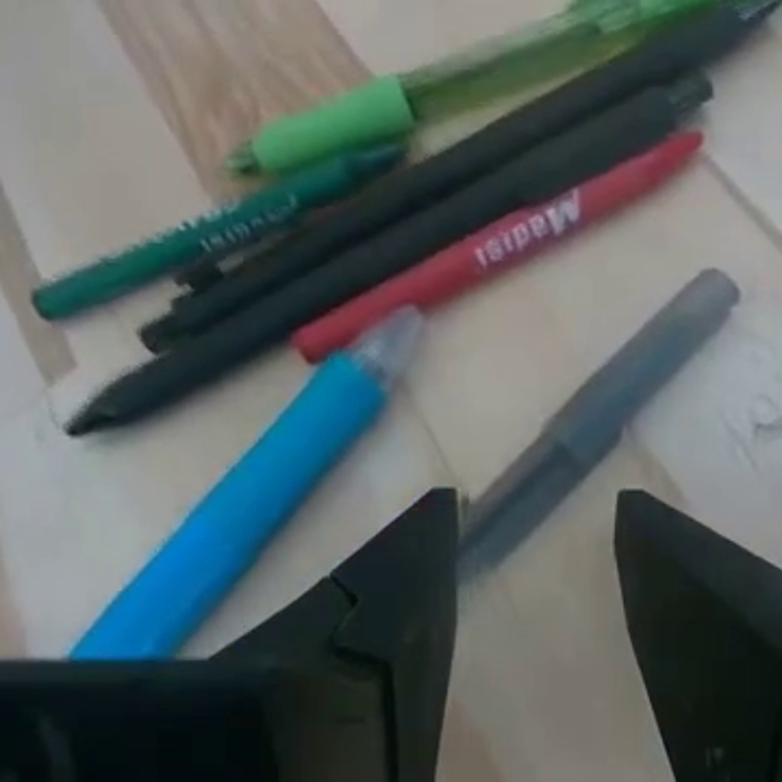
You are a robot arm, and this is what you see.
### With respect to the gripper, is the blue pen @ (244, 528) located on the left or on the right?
Left.

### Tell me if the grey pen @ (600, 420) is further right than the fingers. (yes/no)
Yes.

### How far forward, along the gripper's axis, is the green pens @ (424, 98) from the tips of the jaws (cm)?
About 6.8 centimeters.

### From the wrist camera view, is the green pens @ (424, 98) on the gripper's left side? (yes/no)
Yes.

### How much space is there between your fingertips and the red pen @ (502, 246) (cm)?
About 5.4 centimeters.

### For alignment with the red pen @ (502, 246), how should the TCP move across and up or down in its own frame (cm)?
Left 0.5 centimeters / up 3.4 centimeters.

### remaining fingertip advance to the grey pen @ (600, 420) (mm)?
About 21 millimeters.

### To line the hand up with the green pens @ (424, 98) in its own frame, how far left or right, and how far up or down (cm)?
Left 2.1 centimeters / up 6.1 centimeters.

